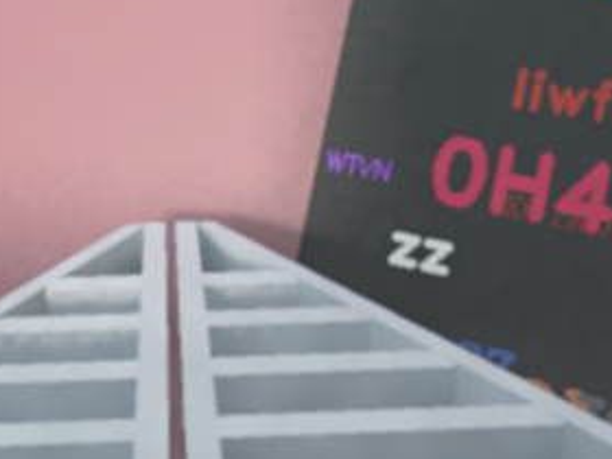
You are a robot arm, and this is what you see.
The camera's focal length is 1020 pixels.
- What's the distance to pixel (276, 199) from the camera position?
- Around 3.7 in
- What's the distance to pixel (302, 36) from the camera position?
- Around 3.7 in
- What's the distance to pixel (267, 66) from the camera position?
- Around 3.7 in
